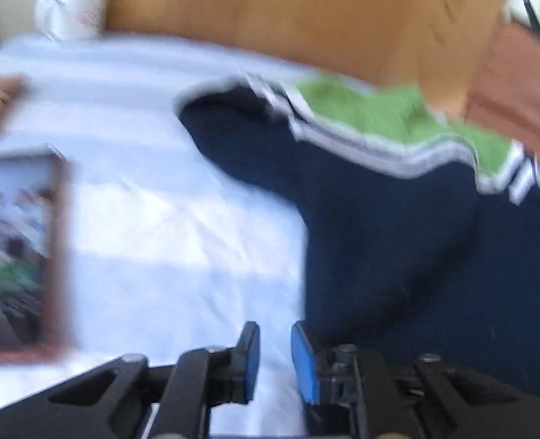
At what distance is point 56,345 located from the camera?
0.157 meters

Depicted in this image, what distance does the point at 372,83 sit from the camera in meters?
0.605

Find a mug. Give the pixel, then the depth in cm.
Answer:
(74,10), 41.8 cm

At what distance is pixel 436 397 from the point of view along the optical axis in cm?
6.9

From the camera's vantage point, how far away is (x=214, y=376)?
91 millimetres

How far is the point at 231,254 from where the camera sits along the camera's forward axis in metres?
0.233

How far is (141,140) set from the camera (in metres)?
0.301

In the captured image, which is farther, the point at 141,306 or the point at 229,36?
the point at 229,36

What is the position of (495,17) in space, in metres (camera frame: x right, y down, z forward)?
(0.397, -0.365, 0.521)

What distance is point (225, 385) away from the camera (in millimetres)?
91

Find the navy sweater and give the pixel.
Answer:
(435,259)

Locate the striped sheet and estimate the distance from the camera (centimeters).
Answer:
[150,219], 23.8 centimeters

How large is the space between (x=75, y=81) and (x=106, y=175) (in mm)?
188

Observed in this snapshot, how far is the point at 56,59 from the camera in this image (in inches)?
15.68

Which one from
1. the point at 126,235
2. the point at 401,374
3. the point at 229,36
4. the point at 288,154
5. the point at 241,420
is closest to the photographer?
the point at 401,374

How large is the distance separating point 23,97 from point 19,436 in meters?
0.378

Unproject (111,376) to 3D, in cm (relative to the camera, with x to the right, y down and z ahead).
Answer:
(-3.9, 3.8, 8.2)

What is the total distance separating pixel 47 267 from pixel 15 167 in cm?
9.4

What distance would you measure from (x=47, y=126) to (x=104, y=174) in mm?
99

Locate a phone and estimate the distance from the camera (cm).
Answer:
(2,249), 17.3 cm
